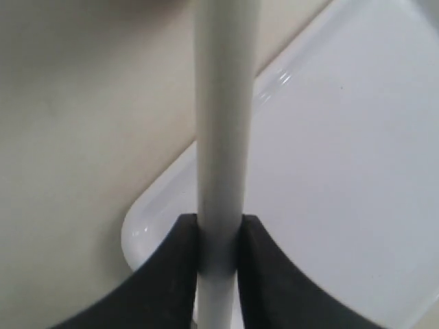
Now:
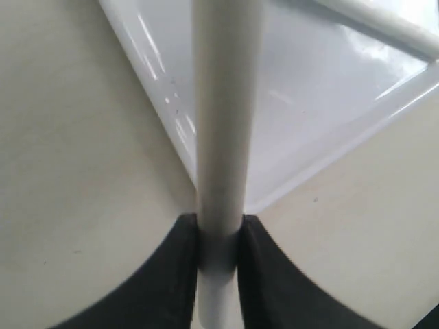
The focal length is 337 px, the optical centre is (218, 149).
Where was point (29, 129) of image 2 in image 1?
out of view
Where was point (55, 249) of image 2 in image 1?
out of view
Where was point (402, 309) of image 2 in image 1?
out of view
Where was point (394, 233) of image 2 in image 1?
out of view
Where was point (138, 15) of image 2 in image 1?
hidden
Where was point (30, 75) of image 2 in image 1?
out of view
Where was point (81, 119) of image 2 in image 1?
out of view
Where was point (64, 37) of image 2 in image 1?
out of view
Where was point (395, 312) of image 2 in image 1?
out of view
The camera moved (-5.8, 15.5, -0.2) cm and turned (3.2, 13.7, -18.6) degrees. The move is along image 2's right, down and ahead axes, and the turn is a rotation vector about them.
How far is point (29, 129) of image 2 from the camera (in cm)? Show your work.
Same point in image 1: out of view, so can't triangulate
Estimated depth ≈ 18.3 cm
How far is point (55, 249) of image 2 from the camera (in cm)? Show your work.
Same point in image 1: out of view, so can't triangulate
Estimated depth ≈ 19.6 cm
